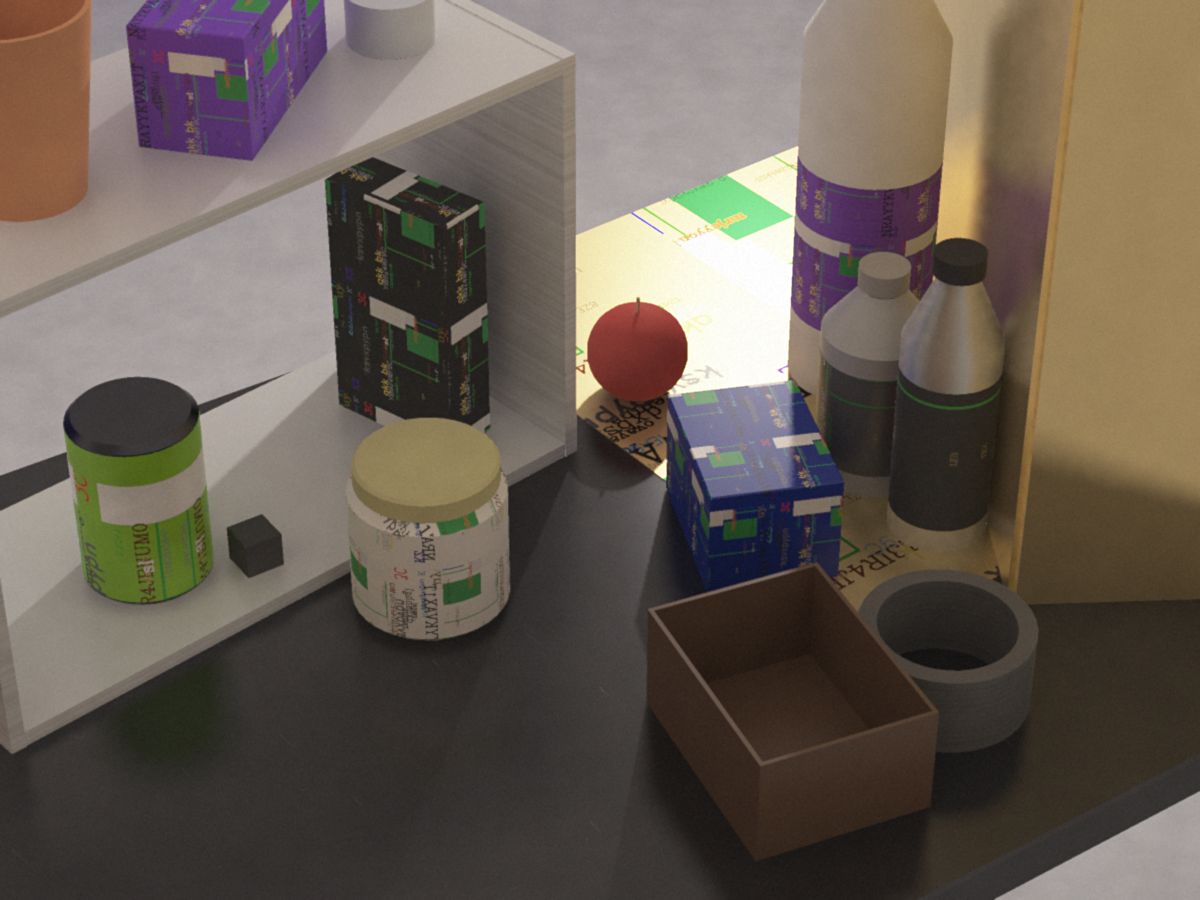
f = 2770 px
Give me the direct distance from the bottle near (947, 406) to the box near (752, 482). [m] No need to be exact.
0.1 m
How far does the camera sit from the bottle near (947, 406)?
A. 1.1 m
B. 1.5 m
B. 1.5 m
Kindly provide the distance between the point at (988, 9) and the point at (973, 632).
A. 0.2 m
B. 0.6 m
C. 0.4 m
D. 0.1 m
C. 0.4 m
